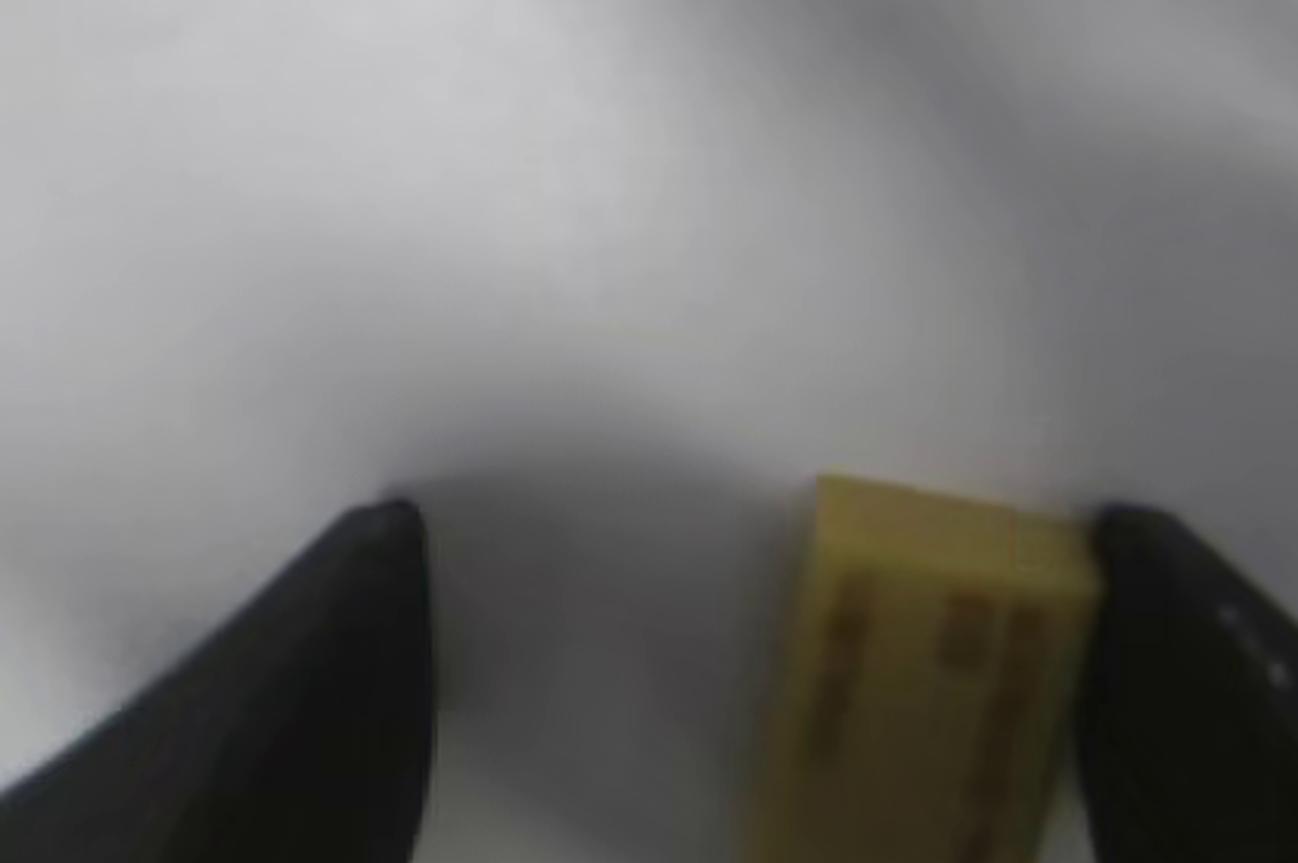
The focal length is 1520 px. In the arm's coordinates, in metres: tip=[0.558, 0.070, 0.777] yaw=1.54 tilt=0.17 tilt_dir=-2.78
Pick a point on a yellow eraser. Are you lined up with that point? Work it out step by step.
Yellow eraser: pixel (926, 759)
Spot straight below the gripper: (753, 641)
Offset right in the picture ≈ 0.013 m
Offset up in the picture ≈ -0.005 m
Picture right, in the arm's axes = (cos(yaw), sin(yaw)) = (cos(1.54), sin(1.54)) = (0.031, 1.000)
Picture up, in the arm's axes = (-sin(yaw), cos(yaw)) = (-1.000, 0.031)
Move = offset right × picture right + offset up × picture up = 0.013 × (0.031, 1.000) + (-0.005) × (-1.000, 0.031) = (0.005, 0.013) m
Goal = tip + move = (0.558, 0.070) + (0.005, 0.013) = (0.563, 0.083) m
Length of the move = √(0.005² + 0.013²) = 0.014 m
Lined up (within 0.02 m)? 0.014 < 0.02, so yes
